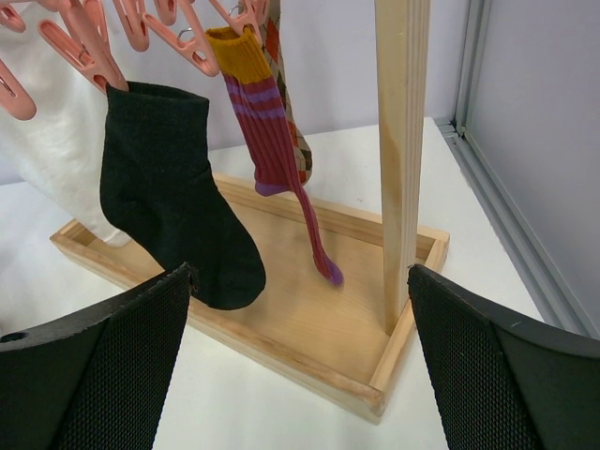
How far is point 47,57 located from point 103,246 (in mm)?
294

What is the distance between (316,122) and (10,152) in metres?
0.53

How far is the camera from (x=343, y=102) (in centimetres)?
74.6

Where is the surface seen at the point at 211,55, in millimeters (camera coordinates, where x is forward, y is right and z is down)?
(266, -68, -126)

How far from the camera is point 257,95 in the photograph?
1.085 ft

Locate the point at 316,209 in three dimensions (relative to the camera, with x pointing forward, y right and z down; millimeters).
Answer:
(554, 18, -27)

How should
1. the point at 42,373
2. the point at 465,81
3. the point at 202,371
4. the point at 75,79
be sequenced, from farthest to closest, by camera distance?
the point at 465,81, the point at 75,79, the point at 202,371, the point at 42,373

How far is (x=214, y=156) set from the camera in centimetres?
79.2

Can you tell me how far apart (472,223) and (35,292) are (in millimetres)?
689

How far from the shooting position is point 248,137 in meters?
0.38

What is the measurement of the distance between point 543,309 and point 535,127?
0.828 ft

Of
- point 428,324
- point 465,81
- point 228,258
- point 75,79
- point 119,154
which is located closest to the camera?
point 428,324

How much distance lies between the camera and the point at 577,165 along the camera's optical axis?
0.43m

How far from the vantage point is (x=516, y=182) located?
57.7 centimetres

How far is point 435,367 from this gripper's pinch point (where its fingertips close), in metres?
0.06

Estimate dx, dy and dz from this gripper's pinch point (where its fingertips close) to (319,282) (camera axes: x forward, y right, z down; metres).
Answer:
(0.354, 0.022, 0.058)

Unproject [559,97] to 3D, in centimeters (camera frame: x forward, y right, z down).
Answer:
(45.4, 31.9, -16.2)

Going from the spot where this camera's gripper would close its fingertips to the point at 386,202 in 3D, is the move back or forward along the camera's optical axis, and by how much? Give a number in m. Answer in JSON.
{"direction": "forward", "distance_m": 0.143}

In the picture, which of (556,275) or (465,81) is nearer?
(556,275)

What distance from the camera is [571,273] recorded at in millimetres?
459

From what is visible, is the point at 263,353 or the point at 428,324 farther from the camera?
the point at 263,353

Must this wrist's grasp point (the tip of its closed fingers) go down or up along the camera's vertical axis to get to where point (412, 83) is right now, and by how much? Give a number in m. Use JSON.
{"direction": "up", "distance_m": 0.107}

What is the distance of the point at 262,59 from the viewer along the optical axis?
312 millimetres

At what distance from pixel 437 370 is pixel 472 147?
0.68 m

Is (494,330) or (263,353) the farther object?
(263,353)

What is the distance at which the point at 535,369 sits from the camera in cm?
6.8

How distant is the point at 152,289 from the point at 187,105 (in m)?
0.18
